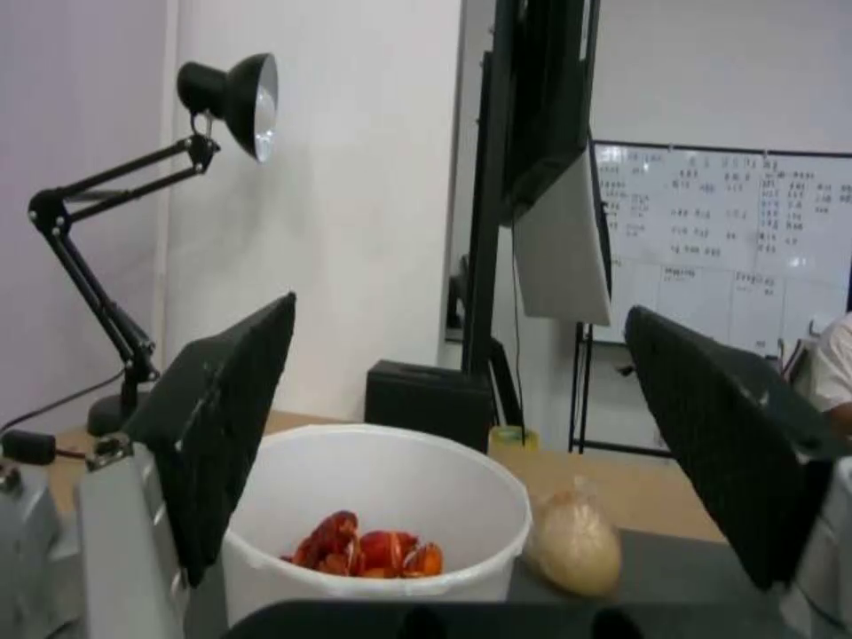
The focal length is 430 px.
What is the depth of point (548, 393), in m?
2.959
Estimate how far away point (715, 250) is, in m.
2.757
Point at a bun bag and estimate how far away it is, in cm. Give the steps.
Pixel: (571, 546)
Opposite edges: (534, 570), (612, 523)
Span in the image = sqrt((612 - 534)^2 + (570 - 523)^2) = 91 px
Real span ≈ 8.5 cm
Depth = focal length * real span / span in the image = 430 * 8.5 / 91 = 40.2 cm
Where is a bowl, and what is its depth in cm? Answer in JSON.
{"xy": [382, 498], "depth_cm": 41.4}
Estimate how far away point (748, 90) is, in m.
2.743
